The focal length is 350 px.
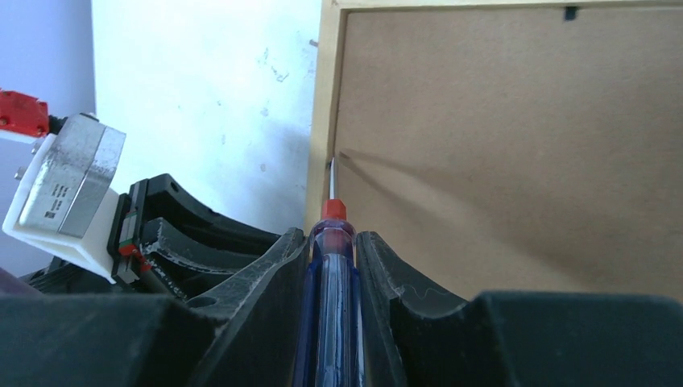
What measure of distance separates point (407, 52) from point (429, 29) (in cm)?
1.6

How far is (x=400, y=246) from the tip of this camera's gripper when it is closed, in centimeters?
8.4

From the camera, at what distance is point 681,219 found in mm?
135

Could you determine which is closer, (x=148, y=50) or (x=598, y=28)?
(x=598, y=28)

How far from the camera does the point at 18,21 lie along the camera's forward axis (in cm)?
43.3

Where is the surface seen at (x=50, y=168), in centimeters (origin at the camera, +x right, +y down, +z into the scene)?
(-11.7, -1.0, 14.0)

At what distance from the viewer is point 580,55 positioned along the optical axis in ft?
0.476

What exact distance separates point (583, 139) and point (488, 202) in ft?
0.167

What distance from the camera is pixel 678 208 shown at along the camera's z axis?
135mm

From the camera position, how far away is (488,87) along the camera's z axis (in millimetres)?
170

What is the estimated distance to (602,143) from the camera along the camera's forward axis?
0.480ft

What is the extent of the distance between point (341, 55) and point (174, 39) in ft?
0.710

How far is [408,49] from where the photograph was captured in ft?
0.629

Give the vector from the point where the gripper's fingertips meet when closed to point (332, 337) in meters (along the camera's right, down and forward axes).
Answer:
(0.001, 0.022, -0.053)

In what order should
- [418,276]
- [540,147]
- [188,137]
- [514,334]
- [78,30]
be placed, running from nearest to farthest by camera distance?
[514,334] < [418,276] < [540,147] < [188,137] < [78,30]

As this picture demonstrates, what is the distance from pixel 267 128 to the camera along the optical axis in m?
0.284

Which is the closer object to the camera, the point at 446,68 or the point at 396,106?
the point at 446,68

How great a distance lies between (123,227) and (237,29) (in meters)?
0.183

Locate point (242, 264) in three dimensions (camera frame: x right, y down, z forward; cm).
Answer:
(-6.0, 4.5, 22.0)

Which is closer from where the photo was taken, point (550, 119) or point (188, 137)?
point (550, 119)

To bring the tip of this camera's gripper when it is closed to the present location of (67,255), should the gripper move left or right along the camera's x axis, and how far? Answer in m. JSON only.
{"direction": "left", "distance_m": 0.118}

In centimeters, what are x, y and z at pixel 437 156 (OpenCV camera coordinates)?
(5.5, -2.1, 19.4)

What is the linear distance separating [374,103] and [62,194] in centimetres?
16.2

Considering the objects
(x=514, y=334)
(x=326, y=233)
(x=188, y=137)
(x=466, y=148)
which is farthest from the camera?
(x=188, y=137)

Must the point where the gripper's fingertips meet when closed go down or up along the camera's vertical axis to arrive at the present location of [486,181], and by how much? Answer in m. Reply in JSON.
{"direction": "up", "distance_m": 0.024}

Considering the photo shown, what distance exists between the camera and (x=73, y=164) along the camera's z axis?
5.67 inches

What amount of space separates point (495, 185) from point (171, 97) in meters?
0.335
